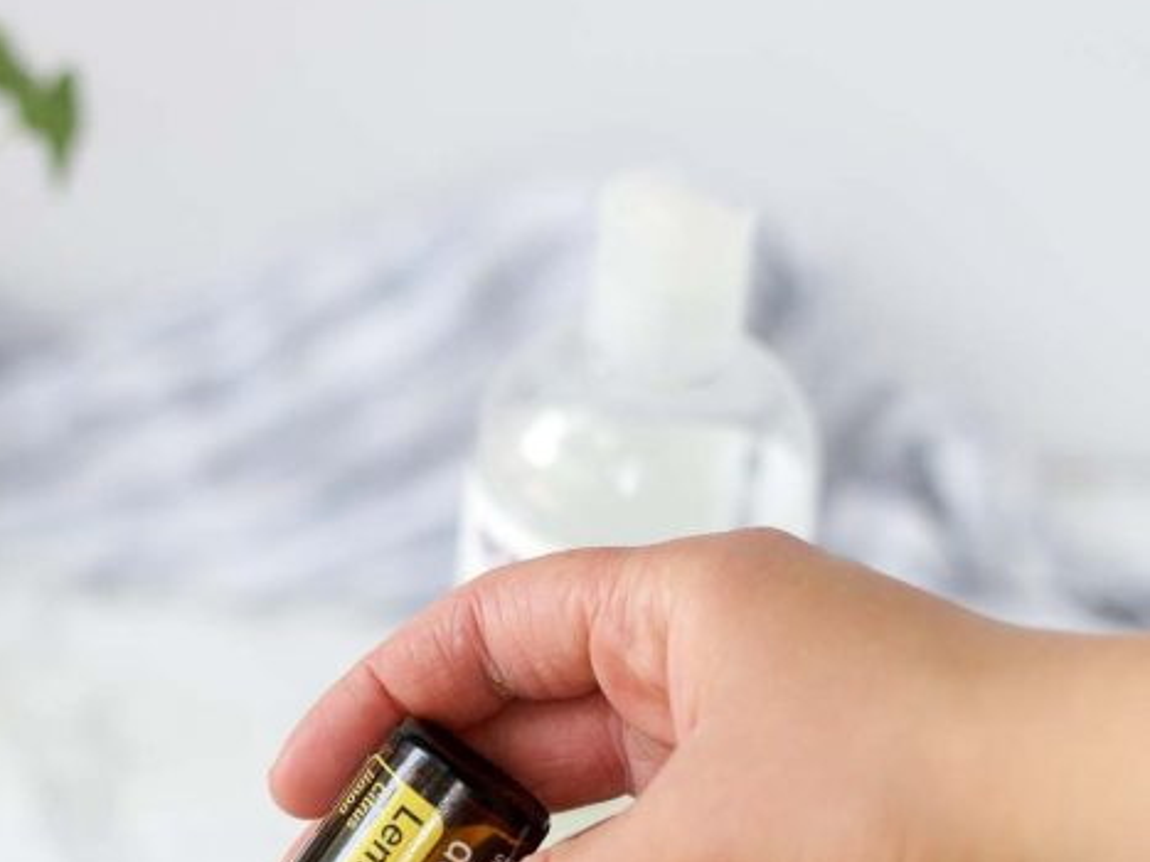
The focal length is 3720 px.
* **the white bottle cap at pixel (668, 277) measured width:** 2.8 centimetres
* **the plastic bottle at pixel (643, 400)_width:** 5.8 centimetres
